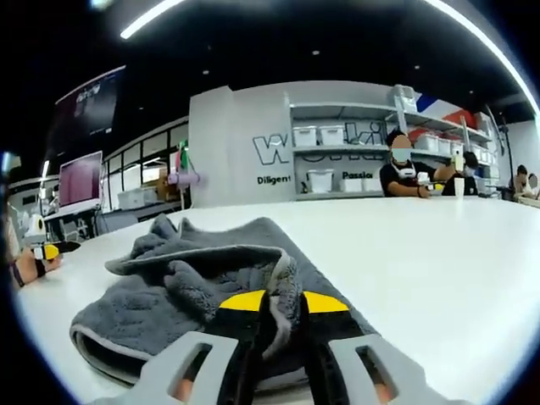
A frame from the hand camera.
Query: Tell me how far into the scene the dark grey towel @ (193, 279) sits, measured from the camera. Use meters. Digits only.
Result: 0.13
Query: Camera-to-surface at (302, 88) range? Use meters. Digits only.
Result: 2.52
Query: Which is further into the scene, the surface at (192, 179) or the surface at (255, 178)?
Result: surface at (255, 178)
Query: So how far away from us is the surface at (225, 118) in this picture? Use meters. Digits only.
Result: 2.60
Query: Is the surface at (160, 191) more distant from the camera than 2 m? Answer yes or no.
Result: yes
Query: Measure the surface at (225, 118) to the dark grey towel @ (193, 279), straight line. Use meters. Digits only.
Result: 2.92
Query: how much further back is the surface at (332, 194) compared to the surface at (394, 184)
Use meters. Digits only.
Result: 0.96
